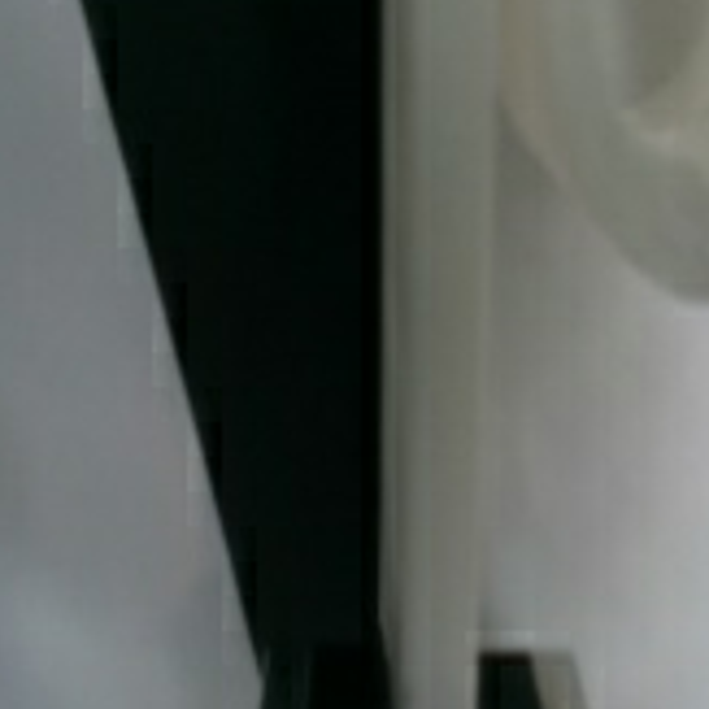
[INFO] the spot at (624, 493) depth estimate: 10 cm
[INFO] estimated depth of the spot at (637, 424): 10 cm
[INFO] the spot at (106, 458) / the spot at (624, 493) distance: 7 cm
